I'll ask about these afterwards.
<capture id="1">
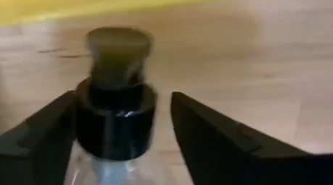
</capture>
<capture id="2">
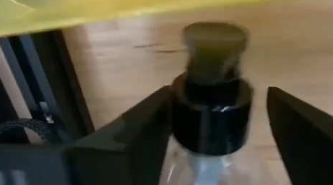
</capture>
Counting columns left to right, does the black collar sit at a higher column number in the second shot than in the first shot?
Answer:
Yes.
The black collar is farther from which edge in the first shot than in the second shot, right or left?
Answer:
Right.
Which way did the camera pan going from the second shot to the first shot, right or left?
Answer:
Right.
